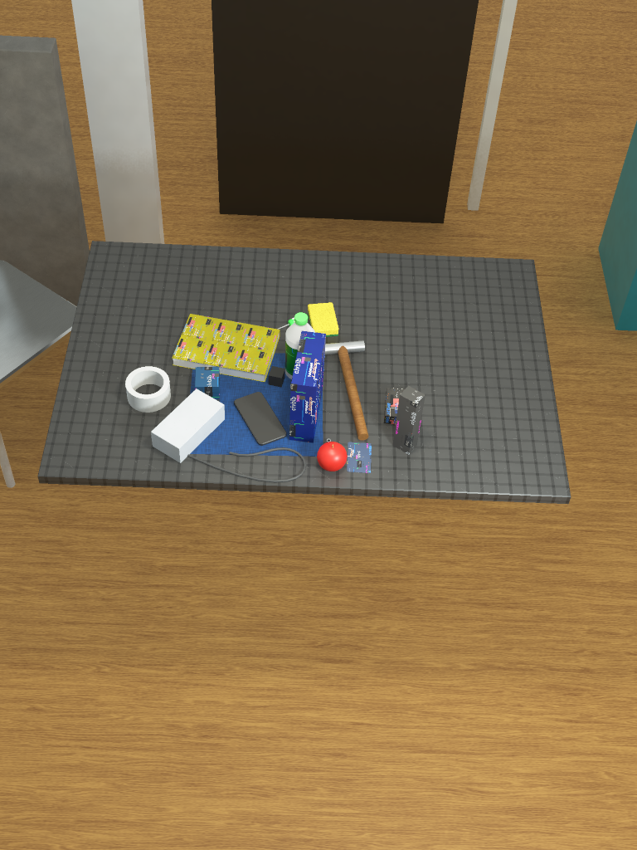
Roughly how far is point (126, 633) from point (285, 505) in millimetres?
650

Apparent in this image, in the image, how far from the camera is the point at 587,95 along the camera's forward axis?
16.624 feet

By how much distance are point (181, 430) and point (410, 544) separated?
118.5 cm

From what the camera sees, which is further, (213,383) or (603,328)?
(603,328)

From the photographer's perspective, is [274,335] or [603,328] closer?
[274,335]

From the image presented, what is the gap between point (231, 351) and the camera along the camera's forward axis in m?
2.68

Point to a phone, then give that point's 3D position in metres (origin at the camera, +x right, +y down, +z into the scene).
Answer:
(260, 418), at (-0.136, -0.014, 2.573)

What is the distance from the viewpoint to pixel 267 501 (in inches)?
139.00

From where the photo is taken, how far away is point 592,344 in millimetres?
4038

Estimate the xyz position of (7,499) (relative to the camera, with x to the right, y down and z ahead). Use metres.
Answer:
(-0.982, 0.234, 3.499)

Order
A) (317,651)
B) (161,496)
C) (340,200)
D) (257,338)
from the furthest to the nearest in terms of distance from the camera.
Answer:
(340,200)
(161,496)
(317,651)
(257,338)

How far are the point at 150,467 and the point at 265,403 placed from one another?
1.031 feet

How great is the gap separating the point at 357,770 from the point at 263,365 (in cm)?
113.8

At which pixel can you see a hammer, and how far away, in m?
(350, 381), 2.636 m

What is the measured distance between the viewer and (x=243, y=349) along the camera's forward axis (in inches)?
105.90

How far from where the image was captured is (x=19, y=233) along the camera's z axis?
3691mm

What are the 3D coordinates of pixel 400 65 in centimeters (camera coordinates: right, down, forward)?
(28.8, -126.3, 390.5)

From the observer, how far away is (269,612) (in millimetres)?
3273

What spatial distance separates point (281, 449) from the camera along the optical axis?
252.2 cm
